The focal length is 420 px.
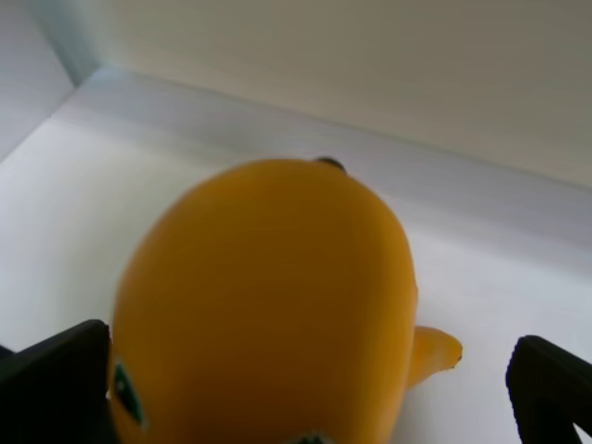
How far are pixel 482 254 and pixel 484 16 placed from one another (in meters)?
0.111

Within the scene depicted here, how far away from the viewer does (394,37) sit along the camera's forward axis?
20.7 centimetres

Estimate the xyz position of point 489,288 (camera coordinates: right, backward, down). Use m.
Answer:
(0.093, -0.200, 0.032)

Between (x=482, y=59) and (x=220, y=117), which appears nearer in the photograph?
(x=482, y=59)

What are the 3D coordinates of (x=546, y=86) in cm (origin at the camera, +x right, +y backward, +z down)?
(11.8, -19.7, -6.4)

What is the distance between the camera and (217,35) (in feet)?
0.822

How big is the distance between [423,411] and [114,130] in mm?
248

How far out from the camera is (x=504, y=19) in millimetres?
181

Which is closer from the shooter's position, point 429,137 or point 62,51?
point 429,137

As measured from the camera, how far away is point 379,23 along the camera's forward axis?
204 millimetres

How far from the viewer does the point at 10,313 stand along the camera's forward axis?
0.668 ft

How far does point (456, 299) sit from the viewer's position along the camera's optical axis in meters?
0.198

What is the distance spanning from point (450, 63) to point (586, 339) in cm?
14.2

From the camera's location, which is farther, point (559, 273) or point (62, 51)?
point (62, 51)

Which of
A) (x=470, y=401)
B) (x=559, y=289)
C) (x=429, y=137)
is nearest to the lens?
(x=470, y=401)

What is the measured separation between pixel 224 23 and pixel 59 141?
5.30 inches

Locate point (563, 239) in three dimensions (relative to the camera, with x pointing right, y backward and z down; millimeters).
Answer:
(136, -213, 9)

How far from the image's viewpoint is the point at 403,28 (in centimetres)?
20.2

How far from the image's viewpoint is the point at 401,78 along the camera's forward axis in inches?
8.82

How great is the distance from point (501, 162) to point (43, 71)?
0.978 ft

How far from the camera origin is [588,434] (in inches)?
2.76

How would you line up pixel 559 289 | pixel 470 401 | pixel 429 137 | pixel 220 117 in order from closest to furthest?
1. pixel 470 401
2. pixel 559 289
3. pixel 429 137
4. pixel 220 117

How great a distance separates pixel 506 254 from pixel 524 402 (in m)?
0.134
